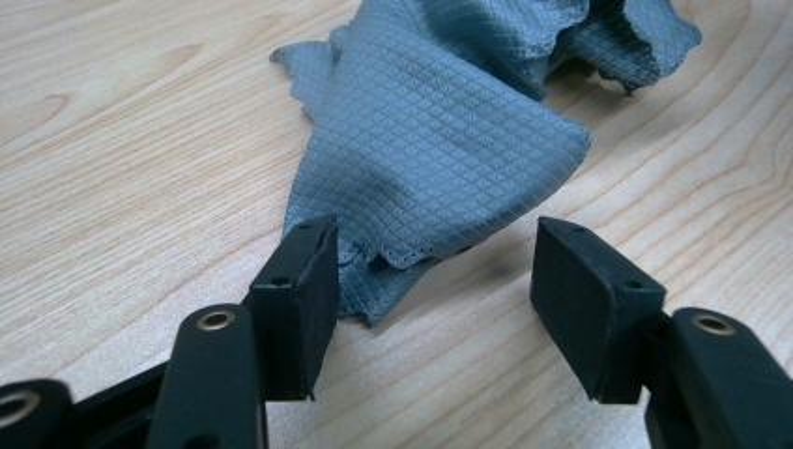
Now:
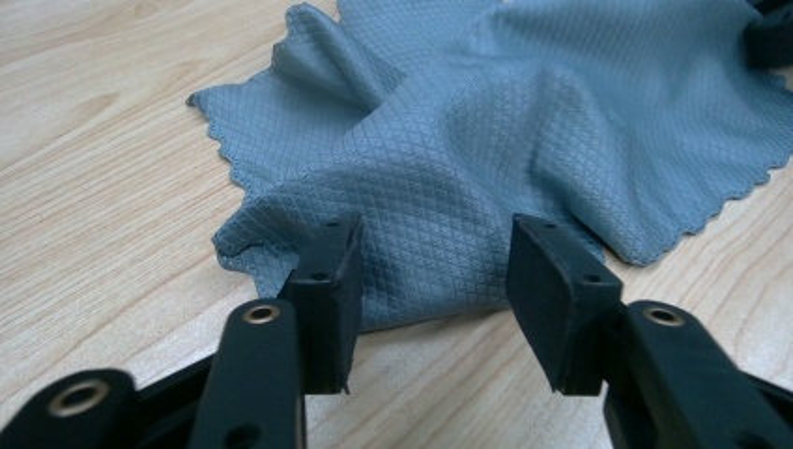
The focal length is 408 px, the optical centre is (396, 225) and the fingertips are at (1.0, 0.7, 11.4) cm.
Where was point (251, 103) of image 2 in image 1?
[335, 63]
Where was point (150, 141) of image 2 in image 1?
[233, 96]
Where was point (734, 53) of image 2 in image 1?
out of view
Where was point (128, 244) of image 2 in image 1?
[211, 200]
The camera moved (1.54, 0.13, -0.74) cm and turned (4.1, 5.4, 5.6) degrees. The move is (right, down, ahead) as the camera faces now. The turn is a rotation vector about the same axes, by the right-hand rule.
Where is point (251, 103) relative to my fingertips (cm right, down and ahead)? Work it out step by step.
Same point in image 1: (335, 63)
Lens distortion: small
Corrected for the turn = (335, 63) rotated by (-4.1, -5.4, -5.6) degrees = (283, 101)
Shift in x = 283 - 251 = 32 px
Pixels from centre = 283 - 396 = -113 px
Depth = (focal length * move right - pixels from centre * move ahead) / shift = (408 * 1.54 - (-113) * (-0.74)) / 32 = (628.32 - 83.62) / 32 = 544.7 / 32 = 17.0 cm
Right of the camera = (x - centre x) * depth / focal length = (251 - 396) * 17.0 / 408 = -6.0 cm
Down from the camera = (y - centre y) * depth / focal length = (103 - 225) * 17.0 / 408 = -5.1 cm
Offset = (right, down, depth) - fingertips = (-6.0, -5.1, 17.0) - (1.0, 0.7, 11.4) = (-7.0, -5.8, 5.6) cm
If I closed now, would that point be between the fingertips? no
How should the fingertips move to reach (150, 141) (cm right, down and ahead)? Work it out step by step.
Same point in image 1: (233, 96)
Lens distortion: small
Corrected for the turn = (233, 96) rotated by (-4.1, -5.4, -5.6) degrees = (179, 141)
Shift in x = 179 - 150 = 29 px
Pixels from centre = 179 - 396 = -217 px
Depth = (focal length * move right - pixels from centre * move ahead) / shift = (408 * 1.54 - (-217) * (-0.74)) / 29 = (628.32 - 160.58) / 29 = 467.74 / 29 = 16.1 cm
Right of the camera = (x - centre x) * depth / focal length = (150 - 396) * 16.1 / 408 = -9.7 cm
Down from the camera = (y - centre y) * depth / focal length = (141 - 225) * 16.1 / 408 = -3.3 cm
Offset = (right, down, depth) - fingertips = (-9.7, -3.3, 16.1) - (1.0, 0.7, 11.4) = (-10.7, -4.0, 4.7) cm
If I closed now, would that point be between the fingertips? no
